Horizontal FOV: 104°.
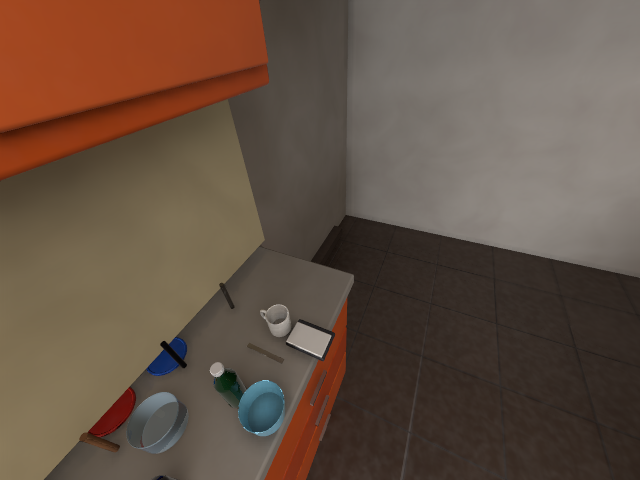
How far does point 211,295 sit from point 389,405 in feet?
4.049

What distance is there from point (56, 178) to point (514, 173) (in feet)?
8.337

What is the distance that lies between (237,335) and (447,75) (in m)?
2.104

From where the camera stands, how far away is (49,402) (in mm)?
554

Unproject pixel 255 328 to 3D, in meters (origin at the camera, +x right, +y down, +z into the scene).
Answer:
(-0.231, 0.318, 0.905)

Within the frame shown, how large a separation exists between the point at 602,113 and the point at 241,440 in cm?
253.4

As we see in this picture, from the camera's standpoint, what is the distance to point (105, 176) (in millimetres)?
549

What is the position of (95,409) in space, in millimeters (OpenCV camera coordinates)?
(-578, 437, 650)

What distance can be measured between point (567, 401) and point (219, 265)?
2.034 meters

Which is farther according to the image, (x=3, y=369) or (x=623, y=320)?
(x=623, y=320)

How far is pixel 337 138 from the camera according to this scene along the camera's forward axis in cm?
216.4

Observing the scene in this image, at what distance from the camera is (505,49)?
157.7 cm

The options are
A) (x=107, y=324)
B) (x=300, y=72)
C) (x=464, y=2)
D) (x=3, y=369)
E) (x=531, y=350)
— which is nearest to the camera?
(x=3, y=369)

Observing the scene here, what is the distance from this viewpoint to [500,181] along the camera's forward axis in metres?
2.044

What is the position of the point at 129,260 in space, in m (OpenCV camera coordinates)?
(-0.482, 0.052, 0.638)

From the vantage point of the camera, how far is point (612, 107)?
1538 millimetres

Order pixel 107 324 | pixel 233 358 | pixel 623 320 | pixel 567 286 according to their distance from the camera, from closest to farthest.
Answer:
1. pixel 107 324
2. pixel 233 358
3. pixel 623 320
4. pixel 567 286

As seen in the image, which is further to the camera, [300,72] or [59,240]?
[300,72]

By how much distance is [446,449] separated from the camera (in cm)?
131.3

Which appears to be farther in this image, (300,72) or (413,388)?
(413,388)

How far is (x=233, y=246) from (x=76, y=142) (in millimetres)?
726

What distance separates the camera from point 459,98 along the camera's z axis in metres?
1.825

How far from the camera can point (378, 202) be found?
264.9 cm
